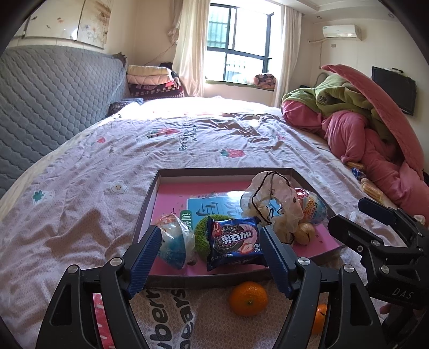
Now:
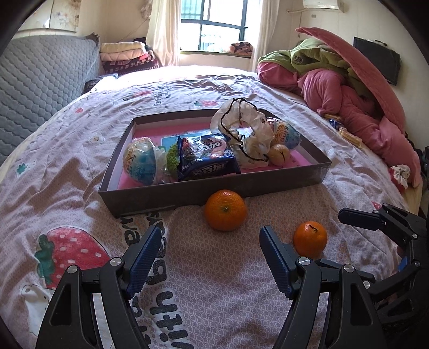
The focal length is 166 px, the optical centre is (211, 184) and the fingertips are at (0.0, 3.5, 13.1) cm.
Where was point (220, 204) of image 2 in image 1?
[245, 298]
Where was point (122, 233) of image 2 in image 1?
[150, 310]
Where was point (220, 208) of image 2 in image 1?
[244, 302]
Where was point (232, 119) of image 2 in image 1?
[263, 195]
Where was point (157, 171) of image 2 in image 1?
[187, 258]
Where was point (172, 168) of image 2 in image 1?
[200, 249]
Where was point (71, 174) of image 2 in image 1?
[92, 226]
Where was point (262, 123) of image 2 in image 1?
[293, 203]
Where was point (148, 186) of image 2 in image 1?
[178, 276]
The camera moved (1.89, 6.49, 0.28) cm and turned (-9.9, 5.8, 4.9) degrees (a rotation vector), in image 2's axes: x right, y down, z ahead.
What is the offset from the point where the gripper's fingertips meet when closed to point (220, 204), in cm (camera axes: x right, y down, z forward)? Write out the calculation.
Same point in image 1: (245, 298)
Lens distortion: too large to triangulate
Depth ≈ 14.6 cm
Right of the camera = (x - centre x) × depth / focal length = (220 - 211) × 14.6 / 166 = 0.8 cm
Down from the camera = (y - centre y) × depth / focal length = (204 - 184) × 14.6 / 166 = 1.8 cm
Offset = (right, down, depth) - fingertips = (0.8, 1.8, 14.6) - (0.0, 3.5, 13.1) = (0.8, -1.7, 1.5) cm
Between the fingers? no
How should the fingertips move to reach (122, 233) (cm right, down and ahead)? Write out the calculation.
Same point in image 1: (150, 310)
Lens distortion: too large to triangulate
Depth ≈ 13.7 cm
Right of the camera ≈ -8.5 cm
Down from the camera ≈ 4.7 cm
Offset = (right, down, depth) - fingertips = (-8.5, 4.7, 13.7) - (0.0, 3.5, 13.1) = (-8.5, 1.2, 0.6) cm
Between the fingers? no
